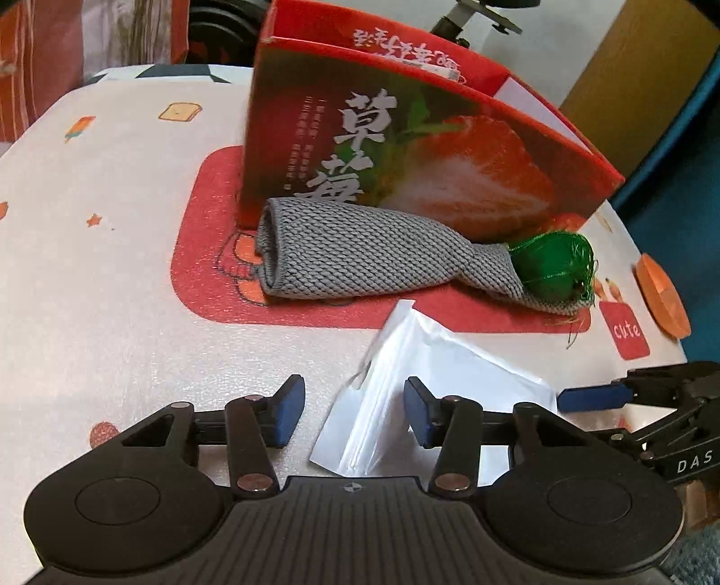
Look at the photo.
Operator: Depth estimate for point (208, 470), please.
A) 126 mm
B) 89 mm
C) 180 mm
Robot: A
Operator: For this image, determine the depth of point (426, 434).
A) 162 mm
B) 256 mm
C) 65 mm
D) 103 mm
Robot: D
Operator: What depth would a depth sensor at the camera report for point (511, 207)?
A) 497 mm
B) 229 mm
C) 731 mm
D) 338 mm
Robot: B
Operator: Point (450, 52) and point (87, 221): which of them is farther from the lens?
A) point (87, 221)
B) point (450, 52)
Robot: B
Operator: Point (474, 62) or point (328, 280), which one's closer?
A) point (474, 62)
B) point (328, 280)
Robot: B
